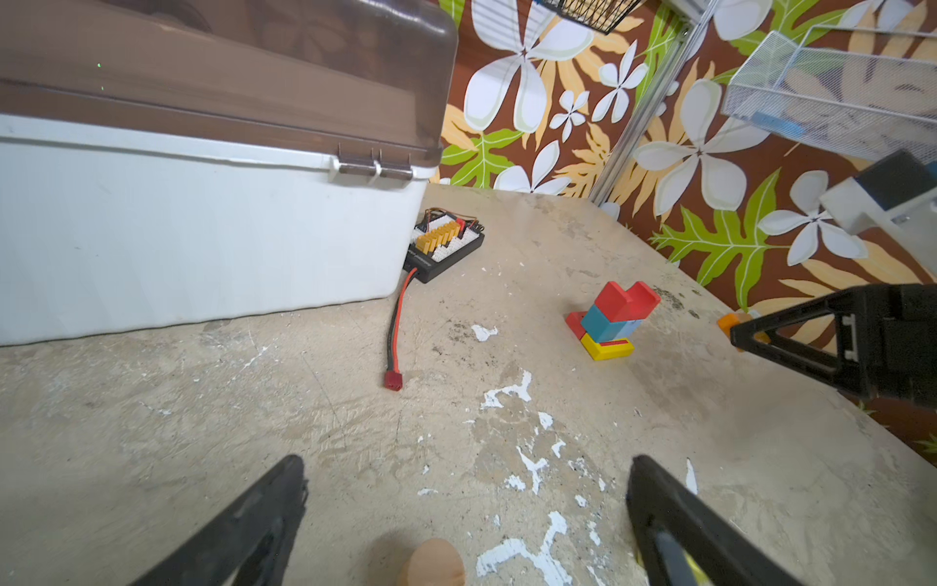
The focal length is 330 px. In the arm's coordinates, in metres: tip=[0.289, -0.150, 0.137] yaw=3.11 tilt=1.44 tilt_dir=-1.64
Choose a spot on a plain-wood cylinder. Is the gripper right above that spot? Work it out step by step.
Plain-wood cylinder: pixel (431, 561)
Spot straight below the gripper: below the image
Offset right in the image ≈ 0.015 m
Offset up in the image ≈ 0.012 m
Image right, in the arm's axes = (cos(yaw), sin(yaw)) = (cos(3.11), sin(3.11)) = (-1.000, 0.032)
Image up, in the arm's axes = (-sin(yaw), cos(yaw)) = (-0.032, -1.000)
Move = offset right · image right + offset up · image up = 0.015 · (-1.000, 0.032) + 0.012 · (-0.032, -1.000) = (-0.015, -0.012) m
New position = tip + move = (0.289, -0.150) + (-0.015, -0.012) = (0.274, -0.162) m
Length of the move = √((-0.015)² + (-0.012)²) = 0.019 m
Lined up (within 0.02 m)? 0.019 < 0.02, so yes
